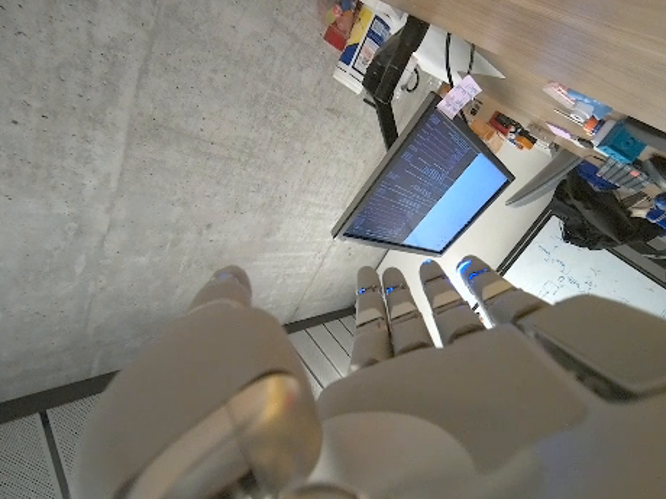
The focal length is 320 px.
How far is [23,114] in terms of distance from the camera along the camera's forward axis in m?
0.793

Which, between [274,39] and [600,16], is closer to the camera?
[600,16]

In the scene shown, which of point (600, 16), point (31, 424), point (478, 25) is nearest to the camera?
point (600, 16)

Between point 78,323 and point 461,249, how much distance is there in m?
2.029

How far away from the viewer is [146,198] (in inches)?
43.11

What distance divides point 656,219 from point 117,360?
2.186 m

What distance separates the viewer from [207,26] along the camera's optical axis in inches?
36.62

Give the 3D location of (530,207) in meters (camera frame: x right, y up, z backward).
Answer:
(1.156, 0.222, -1.830)

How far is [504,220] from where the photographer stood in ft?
6.339

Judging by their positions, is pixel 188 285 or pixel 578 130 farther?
pixel 188 285

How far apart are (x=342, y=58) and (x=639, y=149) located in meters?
0.801

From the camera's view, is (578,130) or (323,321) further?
(323,321)

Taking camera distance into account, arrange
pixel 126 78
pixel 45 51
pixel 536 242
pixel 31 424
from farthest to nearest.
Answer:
pixel 536 242 > pixel 31 424 > pixel 126 78 > pixel 45 51

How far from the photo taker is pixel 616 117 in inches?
23.57

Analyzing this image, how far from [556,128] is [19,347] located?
1784mm

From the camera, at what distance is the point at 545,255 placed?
170.0 cm

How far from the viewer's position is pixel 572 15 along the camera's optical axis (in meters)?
0.309

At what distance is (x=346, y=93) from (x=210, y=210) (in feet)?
2.347

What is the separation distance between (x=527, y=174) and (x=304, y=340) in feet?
5.628

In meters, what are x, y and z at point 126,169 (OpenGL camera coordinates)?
(-0.613, 0.215, -1.006)

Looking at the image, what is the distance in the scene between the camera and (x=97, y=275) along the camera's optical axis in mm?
1139

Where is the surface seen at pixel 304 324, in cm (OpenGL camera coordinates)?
(-20.0, -50.7, -231.3)

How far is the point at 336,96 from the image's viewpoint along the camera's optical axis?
1.363 metres
